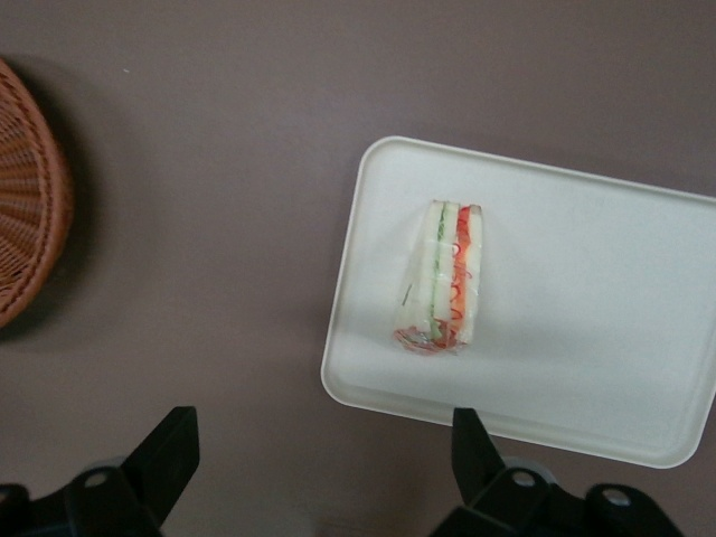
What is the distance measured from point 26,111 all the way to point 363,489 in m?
0.477

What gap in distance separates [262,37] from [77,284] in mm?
309

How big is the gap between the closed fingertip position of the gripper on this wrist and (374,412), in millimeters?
297

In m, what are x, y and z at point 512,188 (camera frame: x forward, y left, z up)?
(0.407, -0.143, 0.081)

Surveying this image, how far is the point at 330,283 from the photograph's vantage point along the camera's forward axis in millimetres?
431

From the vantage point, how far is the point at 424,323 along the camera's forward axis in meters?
0.323

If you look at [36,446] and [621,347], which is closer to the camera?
[621,347]

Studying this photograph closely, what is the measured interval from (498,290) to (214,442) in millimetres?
335

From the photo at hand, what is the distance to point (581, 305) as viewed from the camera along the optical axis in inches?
16.49

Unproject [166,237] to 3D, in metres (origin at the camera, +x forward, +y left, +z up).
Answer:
(0.433, 0.195, 0.037)

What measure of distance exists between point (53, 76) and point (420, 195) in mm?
372

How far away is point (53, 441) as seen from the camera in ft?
1.543

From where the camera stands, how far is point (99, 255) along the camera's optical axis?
0.439m

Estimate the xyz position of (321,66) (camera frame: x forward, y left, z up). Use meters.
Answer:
(0.404, 0.037, 0.194)

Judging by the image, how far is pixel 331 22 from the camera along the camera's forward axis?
399 millimetres

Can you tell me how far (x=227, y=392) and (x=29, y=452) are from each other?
0.774 ft

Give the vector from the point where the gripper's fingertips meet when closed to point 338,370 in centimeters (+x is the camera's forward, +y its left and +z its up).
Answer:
(27.5, 1.1, -4.5)

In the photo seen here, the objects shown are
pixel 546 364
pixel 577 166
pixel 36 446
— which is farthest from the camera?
pixel 36 446

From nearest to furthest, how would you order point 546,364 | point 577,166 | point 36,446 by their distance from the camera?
point 577,166 → point 546,364 → point 36,446

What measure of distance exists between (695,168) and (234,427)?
0.515 metres

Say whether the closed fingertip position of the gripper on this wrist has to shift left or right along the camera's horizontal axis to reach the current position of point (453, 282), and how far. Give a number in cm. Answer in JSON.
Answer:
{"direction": "right", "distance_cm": 8.6}

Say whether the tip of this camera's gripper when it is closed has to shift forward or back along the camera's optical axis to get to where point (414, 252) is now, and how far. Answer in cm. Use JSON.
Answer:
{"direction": "forward", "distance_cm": 25.1}

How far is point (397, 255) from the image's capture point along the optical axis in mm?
422

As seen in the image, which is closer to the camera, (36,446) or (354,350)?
(354,350)

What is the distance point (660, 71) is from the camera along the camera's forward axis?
0.387 meters

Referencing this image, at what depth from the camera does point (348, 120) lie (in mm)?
409
